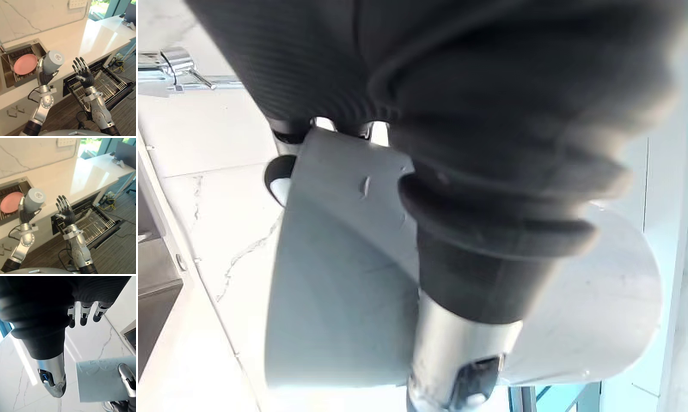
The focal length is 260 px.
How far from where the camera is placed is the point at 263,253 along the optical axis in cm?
54.6

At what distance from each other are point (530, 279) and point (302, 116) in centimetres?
8.0

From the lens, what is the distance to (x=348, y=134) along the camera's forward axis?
0.094m

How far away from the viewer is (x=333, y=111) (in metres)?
0.077

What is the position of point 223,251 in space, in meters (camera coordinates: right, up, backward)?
(-0.384, -0.072, -0.507)

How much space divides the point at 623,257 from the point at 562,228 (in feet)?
0.211

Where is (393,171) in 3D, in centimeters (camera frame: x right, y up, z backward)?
(-1.0, 1.5, -9.1)

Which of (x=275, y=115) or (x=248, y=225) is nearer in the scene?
(x=275, y=115)

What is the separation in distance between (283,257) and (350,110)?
0.049m

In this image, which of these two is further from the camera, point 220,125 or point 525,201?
point 220,125

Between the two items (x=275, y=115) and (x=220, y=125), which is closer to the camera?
(x=275, y=115)

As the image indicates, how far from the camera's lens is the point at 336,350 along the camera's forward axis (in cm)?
8.4

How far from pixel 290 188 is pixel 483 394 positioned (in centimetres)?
8.4

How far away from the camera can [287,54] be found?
59 mm

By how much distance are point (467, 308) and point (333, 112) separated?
2.65 inches

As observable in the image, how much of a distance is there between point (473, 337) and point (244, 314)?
0.635m

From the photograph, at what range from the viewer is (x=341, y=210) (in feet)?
0.270

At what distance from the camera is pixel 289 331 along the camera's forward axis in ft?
0.264

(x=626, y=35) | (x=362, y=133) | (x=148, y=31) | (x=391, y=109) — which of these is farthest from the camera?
(x=148, y=31)

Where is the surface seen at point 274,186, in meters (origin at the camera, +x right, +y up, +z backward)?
(-0.062, 0.012, -0.110)

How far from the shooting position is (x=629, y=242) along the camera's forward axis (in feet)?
0.345

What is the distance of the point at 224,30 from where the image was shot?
2.10 inches

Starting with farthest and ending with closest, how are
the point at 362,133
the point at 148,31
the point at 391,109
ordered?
1. the point at 148,31
2. the point at 362,133
3. the point at 391,109
